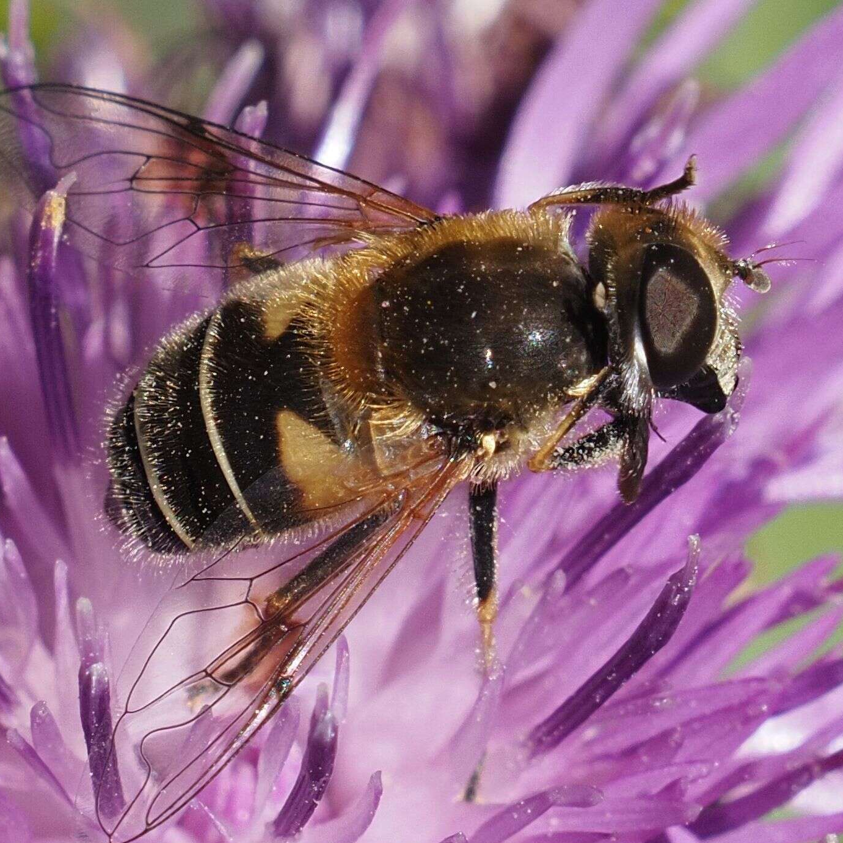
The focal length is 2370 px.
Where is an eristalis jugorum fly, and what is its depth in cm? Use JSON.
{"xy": [340, 390], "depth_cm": 4.3}
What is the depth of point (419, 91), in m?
0.063
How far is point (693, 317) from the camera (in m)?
0.042
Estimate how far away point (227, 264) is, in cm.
4.9
